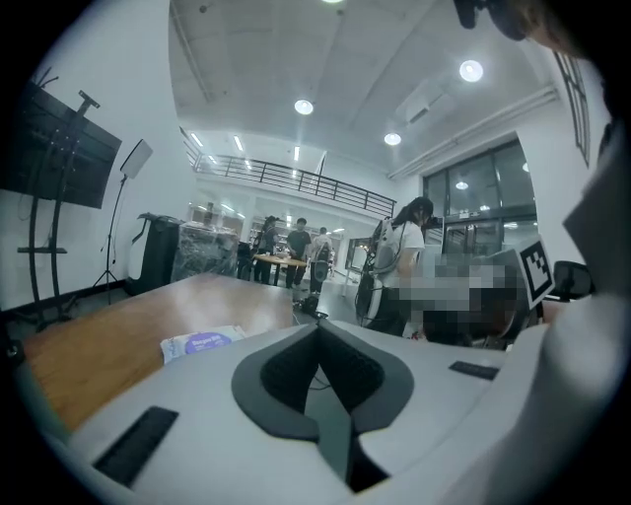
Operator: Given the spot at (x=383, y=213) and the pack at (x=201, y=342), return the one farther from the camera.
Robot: The spot at (x=383, y=213).
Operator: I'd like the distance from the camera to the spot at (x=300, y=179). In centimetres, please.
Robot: 475.3 cm.
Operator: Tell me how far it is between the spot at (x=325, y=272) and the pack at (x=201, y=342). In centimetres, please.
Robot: 290.4 cm.
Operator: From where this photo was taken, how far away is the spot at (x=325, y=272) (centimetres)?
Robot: 312.6 cm.
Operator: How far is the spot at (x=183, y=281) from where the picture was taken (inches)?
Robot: 23.3 in.
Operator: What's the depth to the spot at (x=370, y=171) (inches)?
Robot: 206.5 in.
